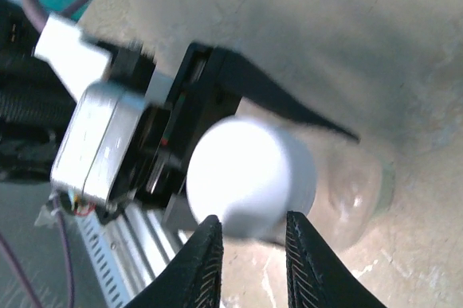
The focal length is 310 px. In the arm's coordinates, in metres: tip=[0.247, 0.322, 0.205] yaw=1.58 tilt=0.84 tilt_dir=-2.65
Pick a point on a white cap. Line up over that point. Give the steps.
White cap: at (252, 173)
Spot straight below the gripper: (254, 230)
Error right in the picture: about 0.002 m
Error up in the picture: about 0.017 m
Picture right, in the arm's axes = (cos(yaw), sin(yaw)) = (cos(1.58), sin(1.58)) = (-0.009, 1.000)
Picture up, in the arm's axes = (-sin(yaw), cos(yaw)) = (-1.000, -0.009)
Move = error right * picture right + error up * picture up = 0.002 * (-0.009, 1.000) + 0.017 * (-1.000, -0.009) = (-0.017, 0.002) m
Goal = tip + move = (0.247, 0.322) + (-0.017, 0.002) = (0.230, 0.324) m
Length of the move = sqrt((-0.017)^2 + 0.002^2) = 0.017 m
Lined up before moving (within 0.02 m)? 0.017 < 0.02, so yes
